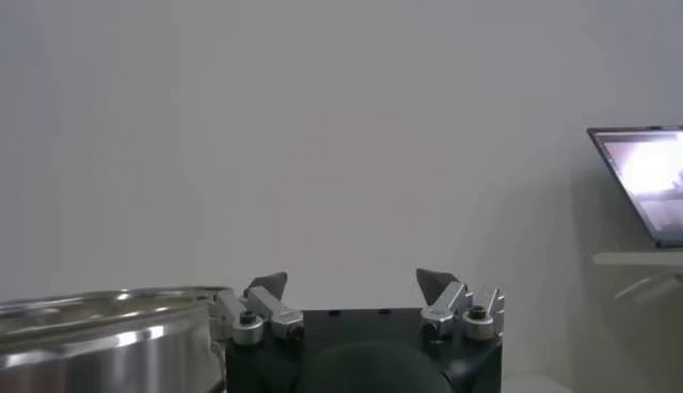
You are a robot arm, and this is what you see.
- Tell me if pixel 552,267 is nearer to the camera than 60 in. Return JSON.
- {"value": true}
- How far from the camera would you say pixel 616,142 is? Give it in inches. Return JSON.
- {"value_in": 26.0}
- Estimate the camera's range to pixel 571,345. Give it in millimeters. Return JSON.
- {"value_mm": 684}
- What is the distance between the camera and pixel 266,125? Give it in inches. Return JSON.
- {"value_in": 27.7}
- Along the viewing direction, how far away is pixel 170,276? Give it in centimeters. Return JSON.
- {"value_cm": 66.9}
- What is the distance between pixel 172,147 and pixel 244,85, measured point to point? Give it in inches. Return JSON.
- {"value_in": 7.4}
